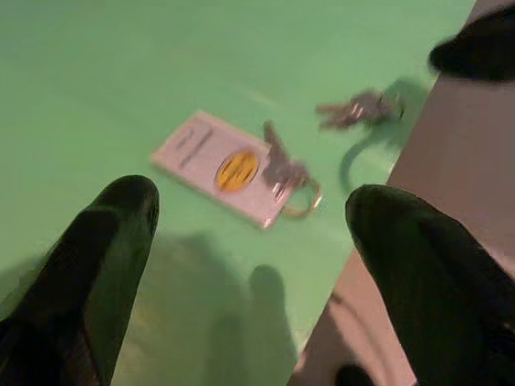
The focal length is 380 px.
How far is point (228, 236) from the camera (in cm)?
19.6
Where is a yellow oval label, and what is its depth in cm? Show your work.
Position in the image: (238, 170)
Endpoints: (225, 160), (248, 183)
Apparent span = sqrt((248 - 225)^2 + (183 - 160)^2) = 33 px
Real span: about 2.0 cm
Depth = focal length * real span / apparent span = 380 * 2.0 / 33 = 23.0 cm
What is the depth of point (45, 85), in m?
0.237
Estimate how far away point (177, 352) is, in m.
0.161
